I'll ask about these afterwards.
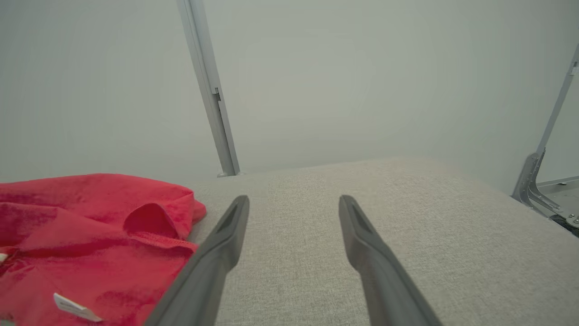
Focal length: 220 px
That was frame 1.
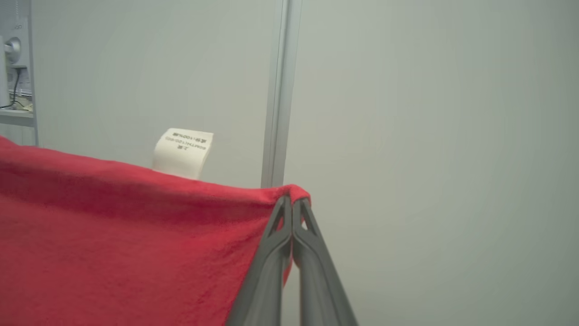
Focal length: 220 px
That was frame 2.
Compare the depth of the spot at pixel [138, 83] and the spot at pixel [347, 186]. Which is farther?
spot at pixel [138, 83]
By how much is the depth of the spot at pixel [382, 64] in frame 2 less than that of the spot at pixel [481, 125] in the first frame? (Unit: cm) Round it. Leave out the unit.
22
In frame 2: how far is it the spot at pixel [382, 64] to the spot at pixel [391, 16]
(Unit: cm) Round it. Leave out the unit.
9
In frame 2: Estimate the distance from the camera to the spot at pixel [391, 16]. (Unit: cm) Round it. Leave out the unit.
42
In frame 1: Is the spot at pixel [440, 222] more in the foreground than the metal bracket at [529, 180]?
Yes
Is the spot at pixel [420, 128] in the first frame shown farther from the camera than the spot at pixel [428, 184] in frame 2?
Yes
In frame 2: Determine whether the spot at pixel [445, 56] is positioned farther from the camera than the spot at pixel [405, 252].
No
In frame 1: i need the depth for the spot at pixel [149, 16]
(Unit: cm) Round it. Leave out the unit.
54
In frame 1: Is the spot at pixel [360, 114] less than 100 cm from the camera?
Yes
